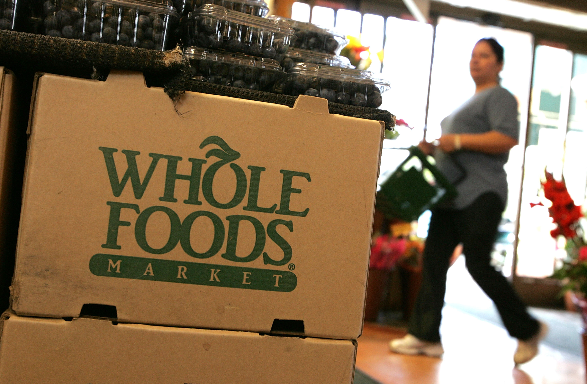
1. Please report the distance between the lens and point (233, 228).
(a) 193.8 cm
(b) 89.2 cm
(b) 89.2 cm
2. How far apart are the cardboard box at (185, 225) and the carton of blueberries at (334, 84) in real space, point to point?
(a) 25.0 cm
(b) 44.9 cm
(a) 25.0 cm
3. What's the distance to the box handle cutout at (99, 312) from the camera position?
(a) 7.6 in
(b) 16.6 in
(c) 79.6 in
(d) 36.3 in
(d) 36.3 in
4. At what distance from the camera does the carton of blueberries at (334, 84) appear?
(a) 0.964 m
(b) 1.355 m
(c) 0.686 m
(a) 0.964 m
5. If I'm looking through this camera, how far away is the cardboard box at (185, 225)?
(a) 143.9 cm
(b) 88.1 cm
(b) 88.1 cm
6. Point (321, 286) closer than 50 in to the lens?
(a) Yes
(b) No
(a) Yes
